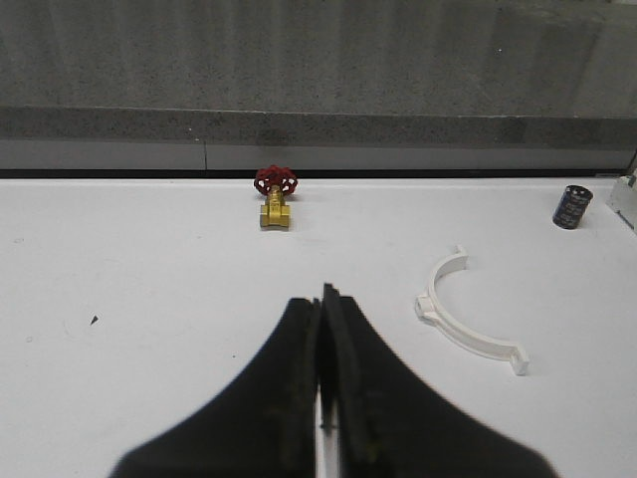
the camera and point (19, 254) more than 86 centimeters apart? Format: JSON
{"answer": false}
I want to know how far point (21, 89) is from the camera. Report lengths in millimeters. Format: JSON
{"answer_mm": 581}
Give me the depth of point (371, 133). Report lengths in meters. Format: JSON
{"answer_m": 0.610}
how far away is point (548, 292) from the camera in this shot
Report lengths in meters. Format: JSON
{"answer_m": 0.504}
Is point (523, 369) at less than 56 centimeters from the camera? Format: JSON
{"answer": true}
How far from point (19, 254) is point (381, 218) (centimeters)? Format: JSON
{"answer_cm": 39.3}
